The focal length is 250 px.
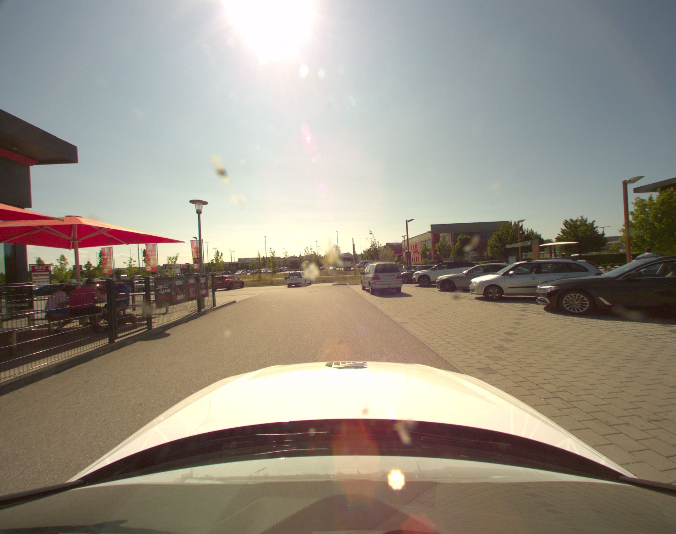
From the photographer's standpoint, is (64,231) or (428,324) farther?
(64,231)

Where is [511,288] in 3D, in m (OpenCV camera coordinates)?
(6.36, 0.85, 9.52)

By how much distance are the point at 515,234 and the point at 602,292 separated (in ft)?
98.6

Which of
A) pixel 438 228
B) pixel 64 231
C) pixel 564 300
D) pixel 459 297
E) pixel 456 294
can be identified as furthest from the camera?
pixel 438 228

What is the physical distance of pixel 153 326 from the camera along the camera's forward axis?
640 cm

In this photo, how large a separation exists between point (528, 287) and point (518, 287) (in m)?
0.30

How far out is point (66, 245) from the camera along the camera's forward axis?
8.76 m

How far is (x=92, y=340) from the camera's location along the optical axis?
17.5 ft

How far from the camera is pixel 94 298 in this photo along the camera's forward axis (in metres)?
6.10

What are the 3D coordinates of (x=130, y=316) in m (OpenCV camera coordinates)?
(-5.37, 1.27, 6.39)

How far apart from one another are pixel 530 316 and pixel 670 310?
2.67 meters

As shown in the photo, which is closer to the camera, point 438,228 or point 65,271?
point 65,271

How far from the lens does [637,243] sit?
15485 millimetres

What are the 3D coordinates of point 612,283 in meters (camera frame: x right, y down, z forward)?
(6.75, 0.44, 6.34)

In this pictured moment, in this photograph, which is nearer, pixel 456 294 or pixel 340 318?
pixel 340 318

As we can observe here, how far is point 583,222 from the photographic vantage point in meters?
34.0

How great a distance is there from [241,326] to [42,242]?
288 inches

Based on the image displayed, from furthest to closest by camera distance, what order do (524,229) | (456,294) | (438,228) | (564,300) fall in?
(438,228) > (524,229) > (456,294) > (564,300)

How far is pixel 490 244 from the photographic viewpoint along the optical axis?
115ft

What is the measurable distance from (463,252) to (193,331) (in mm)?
67640

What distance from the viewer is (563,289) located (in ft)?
23.7

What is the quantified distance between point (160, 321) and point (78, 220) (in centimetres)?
317

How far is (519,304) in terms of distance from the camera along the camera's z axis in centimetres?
863
